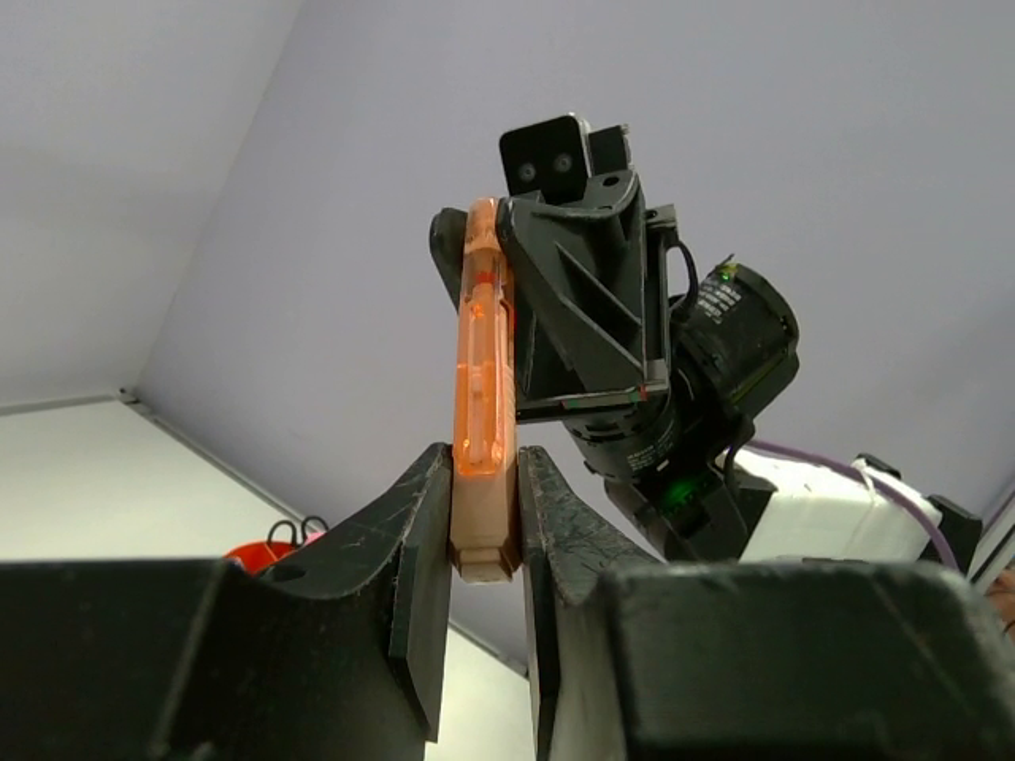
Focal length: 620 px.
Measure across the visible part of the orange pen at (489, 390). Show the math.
Actual size ≈ 1.3 cm
Edge pixels: (455, 390), (513, 390)
Size in the image = 513 - 455 = 58 px
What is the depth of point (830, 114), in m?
0.67
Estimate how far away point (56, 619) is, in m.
0.03
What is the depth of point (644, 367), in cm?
21.1
